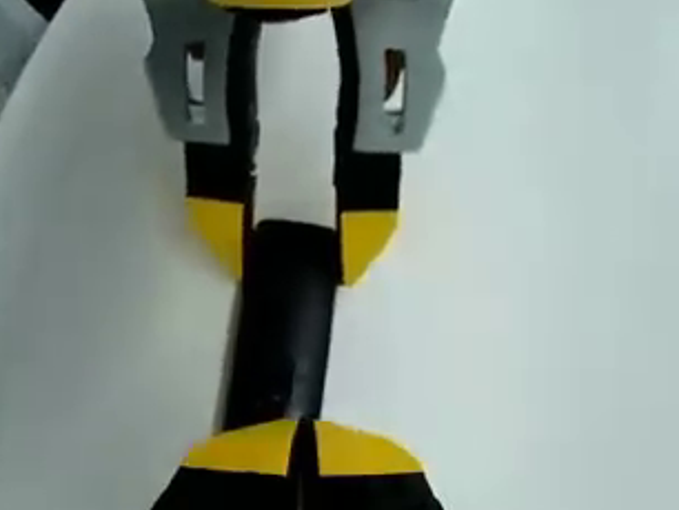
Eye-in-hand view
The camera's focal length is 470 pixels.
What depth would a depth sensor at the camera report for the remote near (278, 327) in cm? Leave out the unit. 18.8
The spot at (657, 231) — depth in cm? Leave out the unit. 24.8
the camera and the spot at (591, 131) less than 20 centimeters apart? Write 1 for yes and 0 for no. 0
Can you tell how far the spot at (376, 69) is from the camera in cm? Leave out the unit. 13.3
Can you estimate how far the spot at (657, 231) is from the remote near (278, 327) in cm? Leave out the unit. 23.7
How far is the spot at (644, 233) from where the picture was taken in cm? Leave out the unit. 24.5
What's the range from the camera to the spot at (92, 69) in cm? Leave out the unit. 21.7
